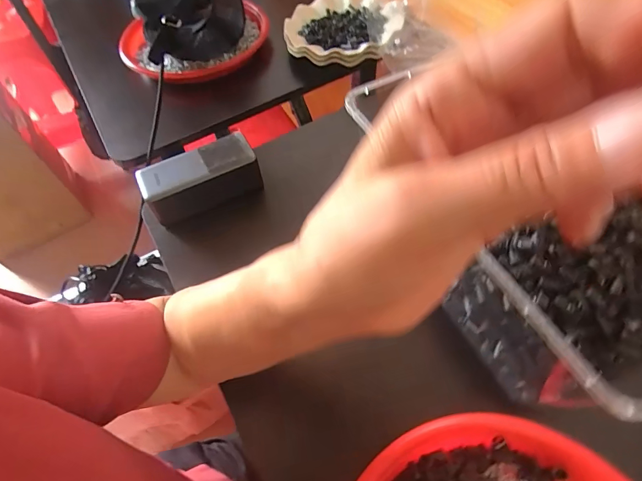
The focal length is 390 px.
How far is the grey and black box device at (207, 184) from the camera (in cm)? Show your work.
Endpoints: (144, 201), (256, 158)
Actual span ≈ 13.8 cm
Span in the image = sqrt((256 - 144)^2 + (201 - 158)^2) = 120 px
Distance from the camera = focal length * actual span / span in the image = 390 * 13.8 / 120 = 44.9 cm
